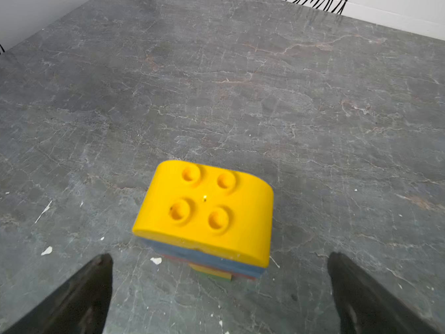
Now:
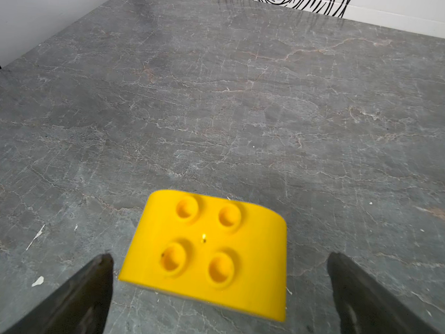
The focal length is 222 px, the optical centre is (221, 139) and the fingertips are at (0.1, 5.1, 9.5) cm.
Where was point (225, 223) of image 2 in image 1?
[222, 186]
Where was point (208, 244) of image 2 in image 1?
[208, 202]
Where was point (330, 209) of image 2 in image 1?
[318, 194]
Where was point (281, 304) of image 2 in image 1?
[266, 252]
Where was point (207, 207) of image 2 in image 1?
[207, 173]
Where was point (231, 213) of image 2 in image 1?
[227, 179]
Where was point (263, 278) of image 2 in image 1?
[251, 230]
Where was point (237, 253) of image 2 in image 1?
[231, 209]
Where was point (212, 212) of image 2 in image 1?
[212, 178]
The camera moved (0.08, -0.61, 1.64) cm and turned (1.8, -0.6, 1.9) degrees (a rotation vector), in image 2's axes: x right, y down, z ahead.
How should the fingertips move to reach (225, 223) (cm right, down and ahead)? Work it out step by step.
Match in image 1: (222, 186)
Lens distortion: small
Without the rotation = (222, 186) rotated by (-1.8, 0.6, -1.9) degrees = (226, 193)
Shift in y = 193 - 223 = -30 px
Pixels from centre = 193 - 139 = 54 px
Depth = (focal length * move down - pixels from centre * move ahead) / shift = (222 * (-0.61) - 54 * 1.64) / (-30) = (-135.42 - 88.56) / (-30) = -223.98 / (-30) = 7.5 cm
Right of the camera ≈ 0.1 cm
Down from the camera ≈ 2.6 cm
From the fingertips = (right, down, depth) - fingertips = (0.1, 2.6, 7.5) - (0.1, 5.1, 9.5) = (0.0, -2.5, -2.0) cm
Is that point where the fingertips would close? no
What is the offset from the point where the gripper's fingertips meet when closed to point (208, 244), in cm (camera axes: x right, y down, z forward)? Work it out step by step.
Match in image 1: (208, 202)
Lens distortion: small
Without the rotation = (208, 202) rotated by (-1.8, 0.6, -1.9) degrees = (212, 210)
Shift in y = 210 - 244 = -34 px
Pixels from centre = 210 - 139 = 71 px
Depth = (focal length * move down - pixels from centre * move ahead) / shift = (222 * (-0.61) - 71 * 1.64) / (-34) = (-135.42 - 116.44) / (-34) = -251.86 / (-34) = 7.4 cm
Right of the camera ≈ -0.4 cm
Down from the camera ≈ 3.3 cm
From the fingertips = (right, down, depth) - fingertips = (-0.4, 3.3, 7.4) - (0.1, 5.1, 9.5) = (-0.5, -1.8, -2.1) cm
Is that point where the fingertips would close? no
